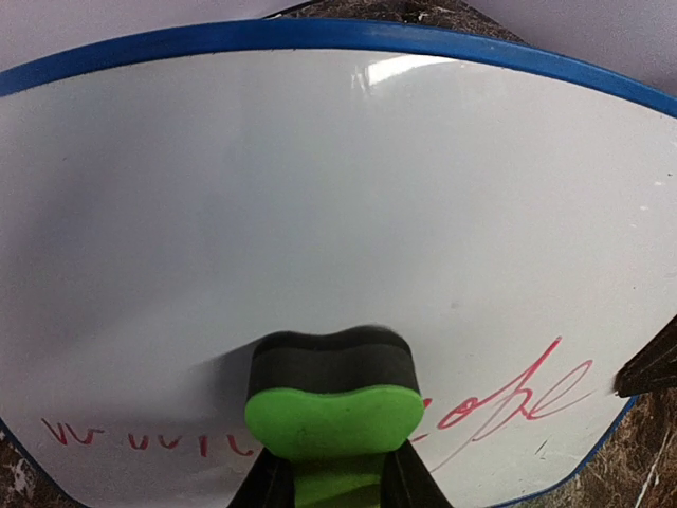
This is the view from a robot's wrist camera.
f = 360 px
the green eraser near [333, 418] camera range (inches) = 2.7
measured depth of the whiteboard near [317, 212] (inches) = 2.8
distance camera to the surface at [485, 392] (inches) = 4.0
range to the surface at [507, 267] (inches) = 3.2
shallower of the surface at [515, 78] and the surface at [569, 250] = surface at [515, 78]
